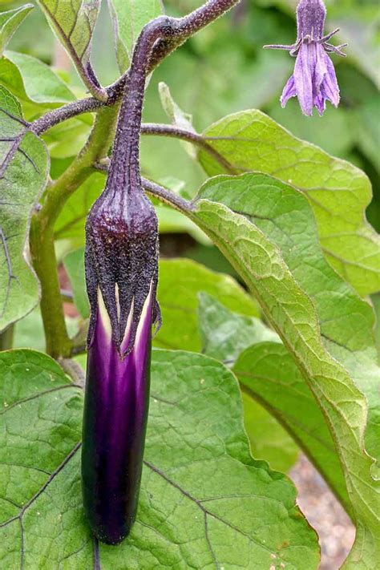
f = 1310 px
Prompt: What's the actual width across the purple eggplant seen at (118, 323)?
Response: 0.026 m

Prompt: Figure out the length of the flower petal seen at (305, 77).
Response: 0.028 m

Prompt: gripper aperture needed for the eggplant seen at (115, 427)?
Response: 0.024 m

